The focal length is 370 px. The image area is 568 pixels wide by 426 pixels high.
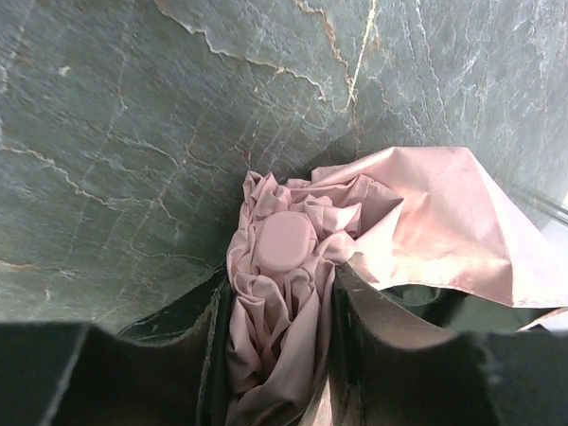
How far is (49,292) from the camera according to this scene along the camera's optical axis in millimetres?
105

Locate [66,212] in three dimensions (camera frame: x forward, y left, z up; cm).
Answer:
(9.6, 5.6, 0.0)

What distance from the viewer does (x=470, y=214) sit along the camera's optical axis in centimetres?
12.5

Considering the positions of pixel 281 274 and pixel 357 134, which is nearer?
pixel 281 274

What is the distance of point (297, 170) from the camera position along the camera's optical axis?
14.5 cm

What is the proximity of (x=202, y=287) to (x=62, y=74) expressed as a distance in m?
0.06

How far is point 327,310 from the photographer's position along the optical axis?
11.0 cm

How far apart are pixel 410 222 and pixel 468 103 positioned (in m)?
0.12

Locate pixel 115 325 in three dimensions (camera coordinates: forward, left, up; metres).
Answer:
(0.129, 0.058, -0.039)

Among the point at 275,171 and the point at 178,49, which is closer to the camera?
the point at 178,49

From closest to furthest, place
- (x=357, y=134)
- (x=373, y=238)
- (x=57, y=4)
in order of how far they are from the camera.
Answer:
(x=57, y=4)
(x=373, y=238)
(x=357, y=134)

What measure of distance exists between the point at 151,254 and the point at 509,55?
0.22 metres

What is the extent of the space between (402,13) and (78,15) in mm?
109

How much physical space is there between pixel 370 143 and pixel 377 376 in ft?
0.40

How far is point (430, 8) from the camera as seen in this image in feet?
0.47

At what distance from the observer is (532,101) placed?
0.903 ft

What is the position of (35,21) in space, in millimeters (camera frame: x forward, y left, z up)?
(71, 48, 37)

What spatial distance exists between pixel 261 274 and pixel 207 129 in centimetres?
4.5

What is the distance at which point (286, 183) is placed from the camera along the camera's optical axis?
142 millimetres

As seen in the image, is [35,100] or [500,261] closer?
[35,100]

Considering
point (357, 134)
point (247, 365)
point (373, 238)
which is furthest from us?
point (357, 134)

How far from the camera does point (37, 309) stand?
0.347ft

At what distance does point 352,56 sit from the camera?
0.13m
